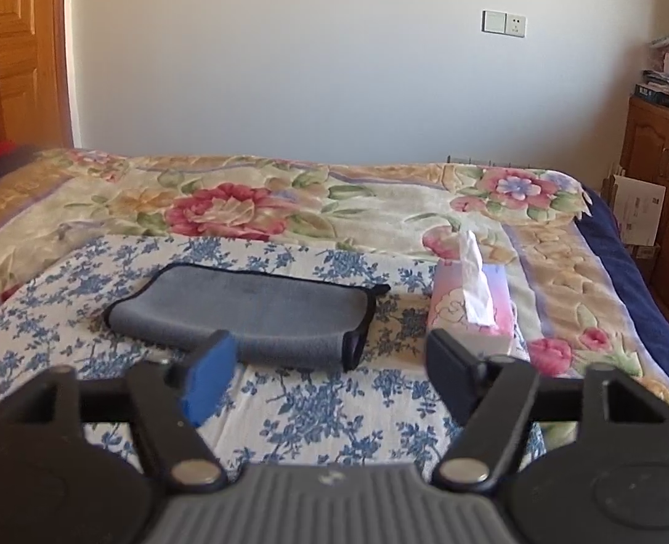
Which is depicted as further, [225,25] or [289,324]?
[225,25]

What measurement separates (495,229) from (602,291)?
0.769 feet

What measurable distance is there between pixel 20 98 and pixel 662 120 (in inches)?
91.02

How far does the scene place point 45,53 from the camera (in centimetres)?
143.0

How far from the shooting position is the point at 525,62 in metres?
1.384

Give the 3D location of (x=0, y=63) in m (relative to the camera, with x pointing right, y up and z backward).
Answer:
(-1.228, 0.727, -1.203)

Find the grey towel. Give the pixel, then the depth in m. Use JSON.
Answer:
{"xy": [256, 308], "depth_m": 0.501}

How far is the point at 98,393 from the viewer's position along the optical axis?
8.1 cm

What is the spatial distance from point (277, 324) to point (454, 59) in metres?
1.324

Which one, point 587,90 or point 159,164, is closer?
point 159,164

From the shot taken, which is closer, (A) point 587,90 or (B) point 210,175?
(B) point 210,175

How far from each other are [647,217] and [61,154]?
5.606 feet

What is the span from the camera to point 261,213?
0.806m

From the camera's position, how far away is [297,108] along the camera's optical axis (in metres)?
1.599

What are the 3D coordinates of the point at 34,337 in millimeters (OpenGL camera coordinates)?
(-333, -80, -427)

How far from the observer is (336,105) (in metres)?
1.572

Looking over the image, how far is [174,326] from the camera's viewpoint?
0.441 m

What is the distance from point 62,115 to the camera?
1629mm

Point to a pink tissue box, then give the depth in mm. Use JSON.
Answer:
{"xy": [472, 314], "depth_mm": 401}

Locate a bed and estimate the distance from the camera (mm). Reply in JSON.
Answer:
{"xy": [546, 259], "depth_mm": 675}

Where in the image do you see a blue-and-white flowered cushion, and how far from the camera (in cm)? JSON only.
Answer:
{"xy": [330, 406], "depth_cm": 38.4}
